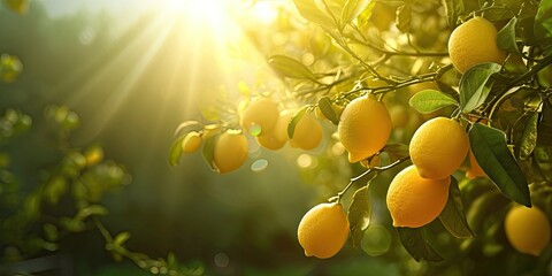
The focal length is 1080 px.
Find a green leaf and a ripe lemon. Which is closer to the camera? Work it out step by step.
Green leaf: at (499, 162), depth ≈ 119.6 cm
Ripe lemon: at (363, 128), depth ≈ 133.2 cm
Comparison: 119.6 < 133.2
Closer to the camera: green leaf
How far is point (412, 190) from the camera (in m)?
1.300
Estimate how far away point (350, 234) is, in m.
1.452
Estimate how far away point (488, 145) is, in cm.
120.9
